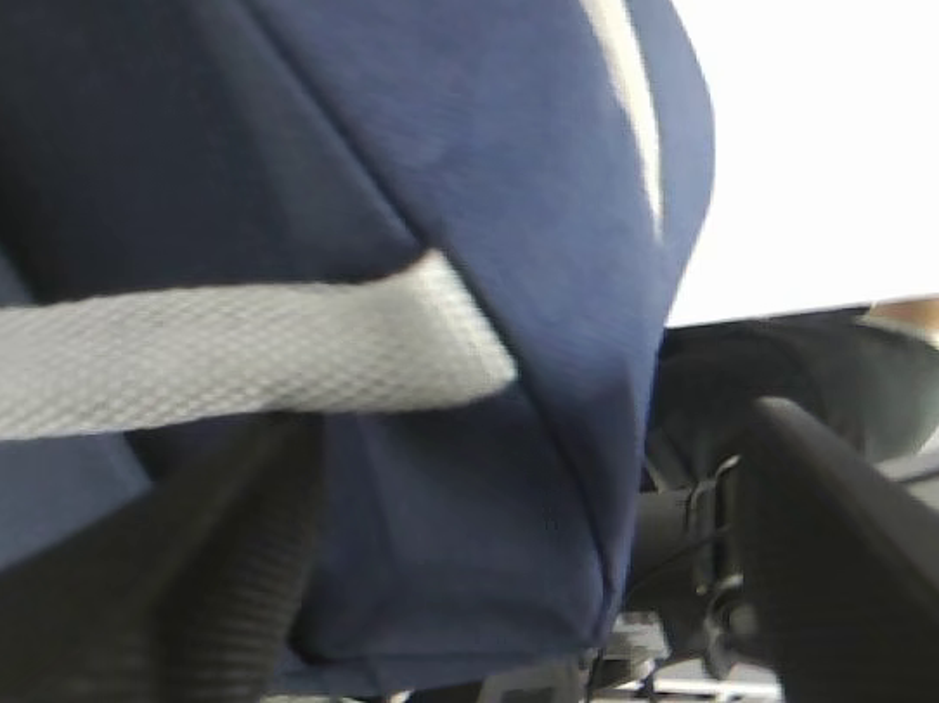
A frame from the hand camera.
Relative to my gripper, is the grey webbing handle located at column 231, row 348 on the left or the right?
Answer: Left for the grey webbing handle located at column 231, row 348.
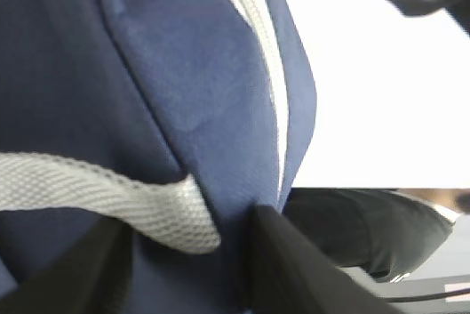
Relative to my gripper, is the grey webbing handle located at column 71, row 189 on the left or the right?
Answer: Left for the grey webbing handle located at column 71, row 189.
